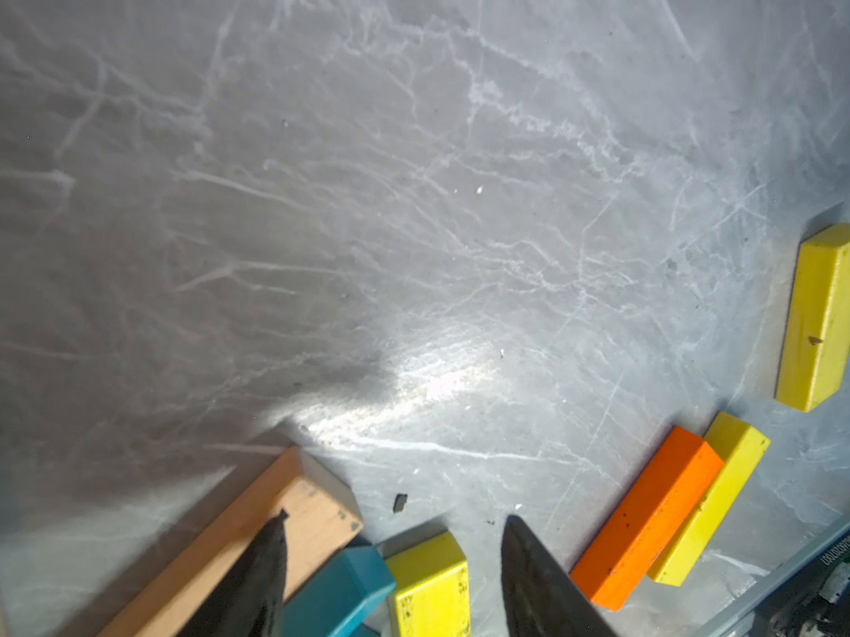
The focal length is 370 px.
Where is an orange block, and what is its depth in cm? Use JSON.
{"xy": [676, 478], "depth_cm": 17.3}
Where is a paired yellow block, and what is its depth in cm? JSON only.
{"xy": [429, 569], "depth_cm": 13.4}
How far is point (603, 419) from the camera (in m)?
0.163
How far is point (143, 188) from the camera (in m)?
0.081
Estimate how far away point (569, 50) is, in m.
0.109
